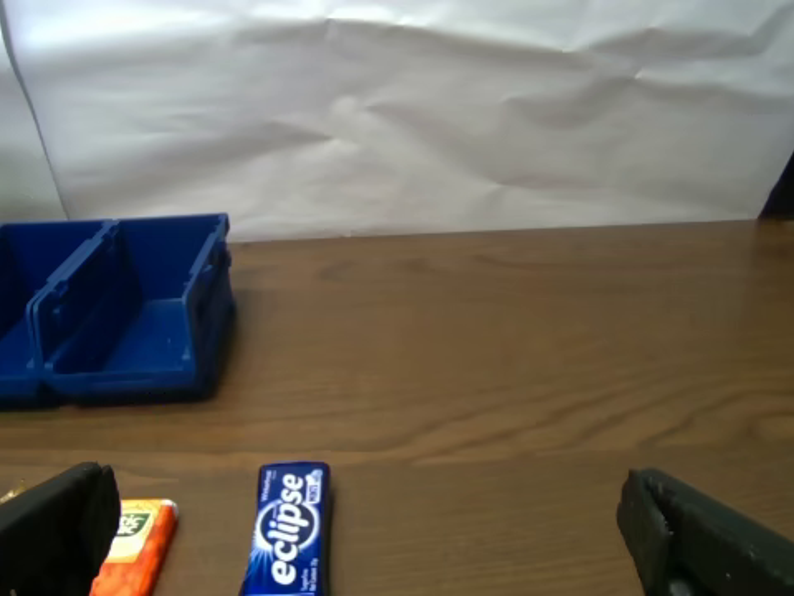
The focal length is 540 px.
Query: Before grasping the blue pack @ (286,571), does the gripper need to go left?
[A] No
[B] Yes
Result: [B]
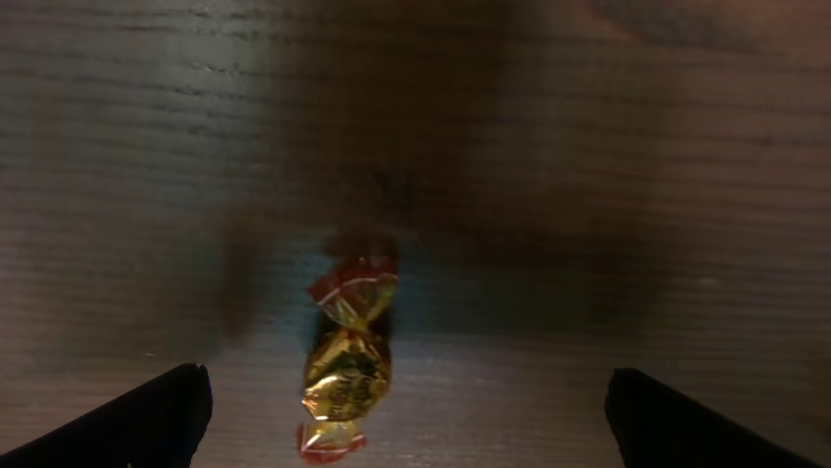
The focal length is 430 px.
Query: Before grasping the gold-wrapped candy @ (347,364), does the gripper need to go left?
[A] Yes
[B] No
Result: [A]
